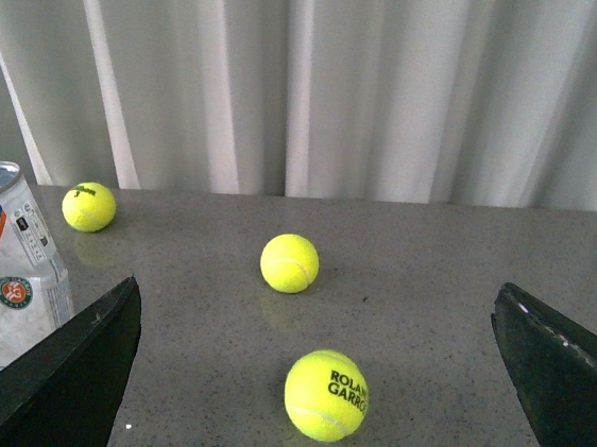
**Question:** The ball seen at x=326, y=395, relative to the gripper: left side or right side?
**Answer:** right

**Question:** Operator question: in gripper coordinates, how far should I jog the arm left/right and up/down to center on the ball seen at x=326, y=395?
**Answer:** right: 2.9 cm, then down: 21.3 cm

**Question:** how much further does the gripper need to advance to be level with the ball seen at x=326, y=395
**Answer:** about 12.0 cm

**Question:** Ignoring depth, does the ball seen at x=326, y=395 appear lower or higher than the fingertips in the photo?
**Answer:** lower

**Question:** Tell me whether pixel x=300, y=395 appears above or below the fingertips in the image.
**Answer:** below

